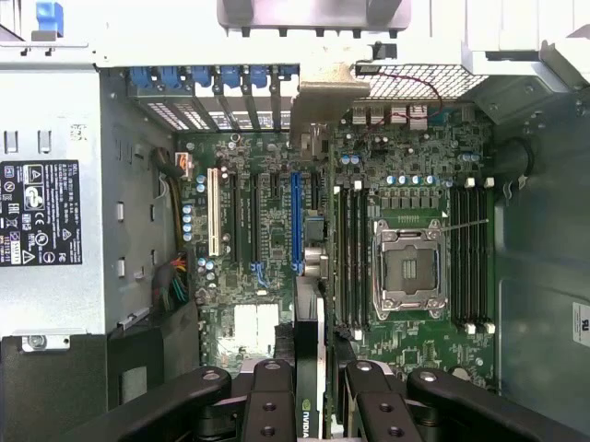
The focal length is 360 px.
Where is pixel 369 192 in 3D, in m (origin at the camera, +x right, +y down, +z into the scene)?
(0.076, -0.033, 0.366)

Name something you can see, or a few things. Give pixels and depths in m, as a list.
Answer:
- gpu (310,354): 0.129 m
- CPU socket (407,267): 0.371 m

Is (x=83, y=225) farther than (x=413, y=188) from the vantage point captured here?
No

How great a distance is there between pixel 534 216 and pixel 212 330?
1.052ft

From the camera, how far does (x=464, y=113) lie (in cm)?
34.9

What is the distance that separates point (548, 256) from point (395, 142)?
17.2 centimetres

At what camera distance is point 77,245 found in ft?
0.726

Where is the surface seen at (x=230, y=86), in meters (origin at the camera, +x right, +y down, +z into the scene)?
(-0.046, -0.099, 0.257)

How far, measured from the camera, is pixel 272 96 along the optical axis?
10.59 inches

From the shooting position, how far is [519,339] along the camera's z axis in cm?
34.0

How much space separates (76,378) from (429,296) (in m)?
0.312

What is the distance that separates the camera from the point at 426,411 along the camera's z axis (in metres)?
0.094

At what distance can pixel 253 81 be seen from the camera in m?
0.251

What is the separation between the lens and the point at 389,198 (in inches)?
14.56

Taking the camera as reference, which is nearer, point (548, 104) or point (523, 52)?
point (523, 52)

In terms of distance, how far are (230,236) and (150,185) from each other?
9.4cm

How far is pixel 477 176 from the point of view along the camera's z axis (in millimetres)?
373

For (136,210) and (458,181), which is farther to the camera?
(458,181)
